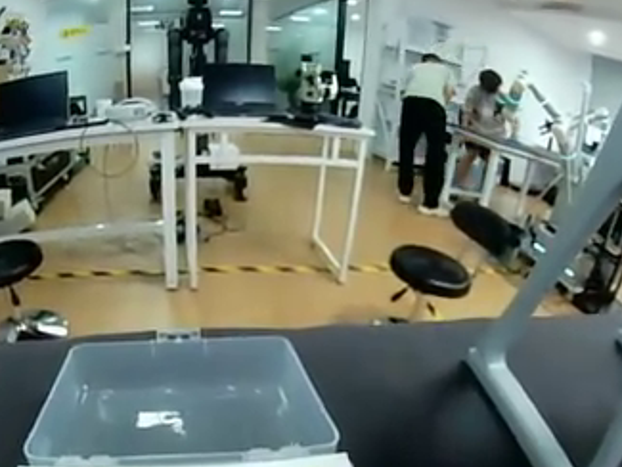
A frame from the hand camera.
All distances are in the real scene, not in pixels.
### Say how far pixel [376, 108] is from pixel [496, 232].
3.67 meters.

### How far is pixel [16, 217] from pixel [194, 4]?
1.93 meters.

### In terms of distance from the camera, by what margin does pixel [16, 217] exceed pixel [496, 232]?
0.64 meters.

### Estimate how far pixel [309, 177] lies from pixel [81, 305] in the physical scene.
2.54 meters.

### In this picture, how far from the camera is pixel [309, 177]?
3.74 meters.

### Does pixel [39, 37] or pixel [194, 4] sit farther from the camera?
Pixel [39, 37].

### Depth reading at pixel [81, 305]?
1.54 meters.

